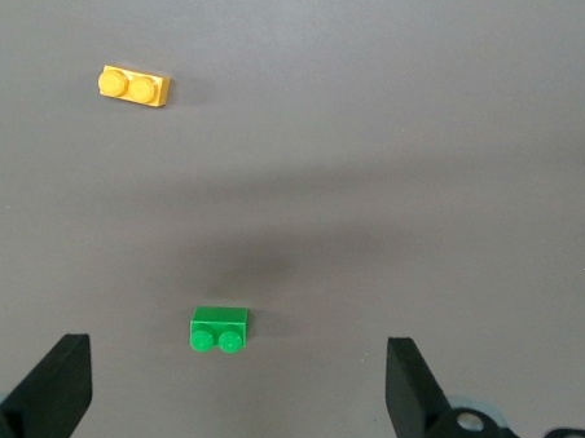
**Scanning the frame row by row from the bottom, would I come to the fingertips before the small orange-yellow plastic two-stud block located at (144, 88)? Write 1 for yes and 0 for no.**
1.

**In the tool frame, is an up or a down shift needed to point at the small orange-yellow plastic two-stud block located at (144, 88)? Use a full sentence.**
To aim directly at the small orange-yellow plastic two-stud block located at (144, 88), the end effector must shift, in its own frame, up.

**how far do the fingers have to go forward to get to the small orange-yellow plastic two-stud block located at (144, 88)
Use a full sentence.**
Projected onto the approach axis, the distance from the fingertips to the small orange-yellow plastic two-stud block located at (144, 88) comes to 358 millimetres.

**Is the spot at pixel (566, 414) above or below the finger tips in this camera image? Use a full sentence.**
In the camera image, the spot at pixel (566, 414) is below the finger tips.

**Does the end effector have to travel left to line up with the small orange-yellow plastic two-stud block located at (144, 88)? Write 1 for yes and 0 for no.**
1

